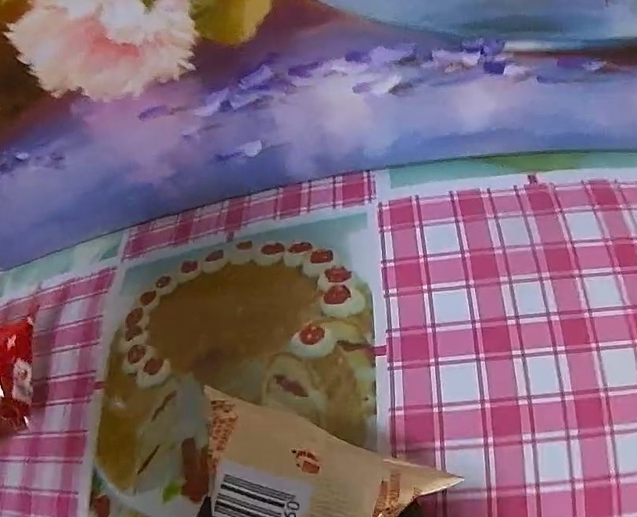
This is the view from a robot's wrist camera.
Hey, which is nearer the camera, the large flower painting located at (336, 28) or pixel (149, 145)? the large flower painting located at (336, 28)
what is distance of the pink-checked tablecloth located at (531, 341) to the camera 5.4 inches
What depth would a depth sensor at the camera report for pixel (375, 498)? 3.6 inches
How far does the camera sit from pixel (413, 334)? 5.9 inches
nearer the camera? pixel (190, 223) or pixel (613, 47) pixel (613, 47)
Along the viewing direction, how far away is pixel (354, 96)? 6.8 inches
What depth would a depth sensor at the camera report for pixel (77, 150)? 7.7 inches
